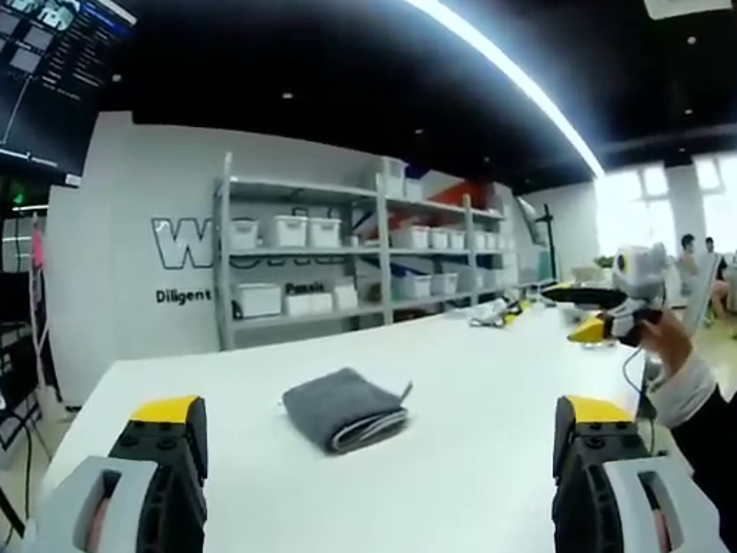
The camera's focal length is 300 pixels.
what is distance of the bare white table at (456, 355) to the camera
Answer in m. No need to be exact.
about 0.89 m
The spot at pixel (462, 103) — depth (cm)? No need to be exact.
about 280 cm
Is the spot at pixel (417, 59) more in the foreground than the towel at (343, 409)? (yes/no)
no
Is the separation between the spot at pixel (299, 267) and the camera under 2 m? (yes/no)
no
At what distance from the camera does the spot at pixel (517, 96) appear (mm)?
about 2595 mm
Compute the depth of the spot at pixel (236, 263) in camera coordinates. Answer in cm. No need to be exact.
about 268 cm
